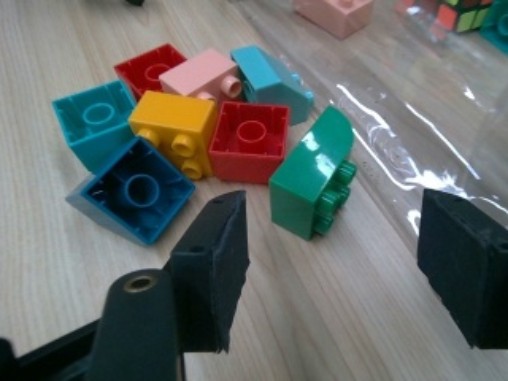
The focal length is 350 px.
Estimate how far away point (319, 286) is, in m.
0.139
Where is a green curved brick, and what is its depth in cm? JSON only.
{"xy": [310, 180], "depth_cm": 12.8}
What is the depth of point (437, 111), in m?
0.196
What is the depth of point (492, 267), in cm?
6.8
